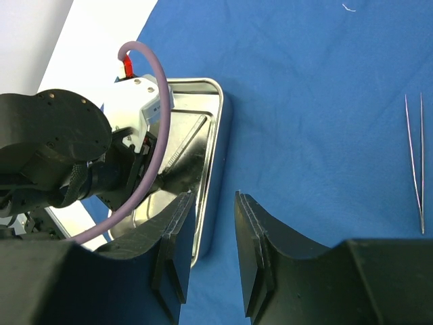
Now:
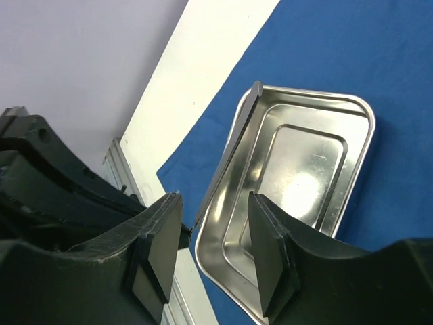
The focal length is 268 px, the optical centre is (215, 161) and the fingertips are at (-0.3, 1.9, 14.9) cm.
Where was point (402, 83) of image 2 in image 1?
[241, 68]
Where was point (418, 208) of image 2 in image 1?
[260, 151]
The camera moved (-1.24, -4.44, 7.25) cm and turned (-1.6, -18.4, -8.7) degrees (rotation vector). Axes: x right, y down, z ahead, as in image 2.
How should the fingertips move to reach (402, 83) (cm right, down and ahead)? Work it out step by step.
In image 1: (241, 68)
Lens distortion: too large to triangulate
Depth ≈ 23.9 cm
Right of the camera ≈ 17.0 cm
Down from the camera ≈ -7.1 cm
From the fingertips = (right, down, depth) - fingertips = (17.0, -7.1, 23.9) - (-0.3, 1.9, 14.9) = (17.3, -9.0, 9.0) cm
Would the fingertips close on that exact spot? no
